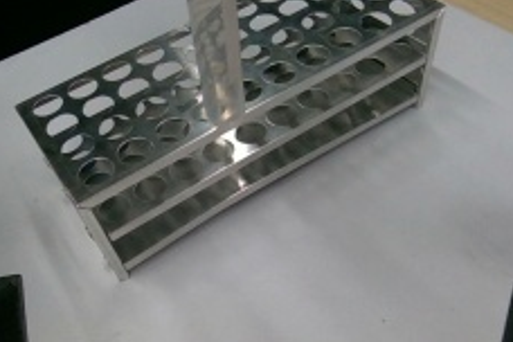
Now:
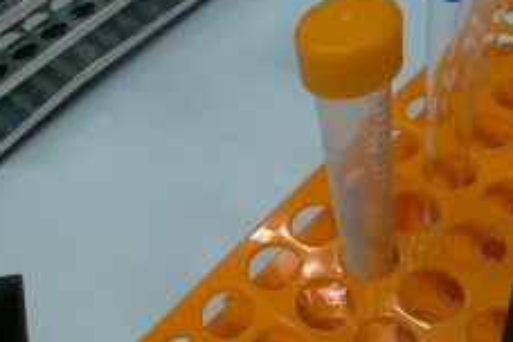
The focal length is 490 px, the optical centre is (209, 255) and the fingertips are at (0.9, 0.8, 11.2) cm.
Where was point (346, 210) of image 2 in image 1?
out of view
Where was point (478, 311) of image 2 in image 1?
out of view
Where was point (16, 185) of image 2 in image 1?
[145, 308]
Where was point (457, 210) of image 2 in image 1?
out of view
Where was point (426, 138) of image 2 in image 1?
out of view
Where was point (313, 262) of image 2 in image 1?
out of view
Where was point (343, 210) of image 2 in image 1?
out of view
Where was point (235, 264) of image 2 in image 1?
out of view
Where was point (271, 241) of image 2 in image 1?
out of view
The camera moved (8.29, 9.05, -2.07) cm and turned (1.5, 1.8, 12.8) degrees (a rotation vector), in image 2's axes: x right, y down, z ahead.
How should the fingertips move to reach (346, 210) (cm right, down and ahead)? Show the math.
Same point in image 1: out of view, so can't triangulate
Estimated depth ≈ 13.2 cm
Right of the camera = (x - centre x) * depth / focal length = (346 - 209) * 13.2 / 490 = 3.7 cm
Down from the camera = (y - centre y) * depth / focal length = (210 - 255) * 13.2 / 490 = -1.2 cm
Offset = (right, down, depth) - fingertips = (3.7, -1.2, 13.2) - (0.9, 0.8, 11.2) = (2.8, -2.0, 2.0) cm
Between the fingers? no
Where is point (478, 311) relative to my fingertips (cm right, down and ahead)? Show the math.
Same point in image 1: out of view, so can't triangulate
Estimated depth ≈ 14.1 cm
Right of the camera = (x - centre x) * depth / focal length = (478 - 209) * 14.1 / 490 = 7.7 cm
Down from the camera = (y - centre y) * depth / focal length = (311 - 255) * 14.1 / 490 = 1.6 cm
Offset = (right, down, depth) - fingertips = (7.7, 1.6, 14.1) - (0.9, 0.8, 11.2) = (6.8, 0.8, 2.9) cm
Between the fingers? no
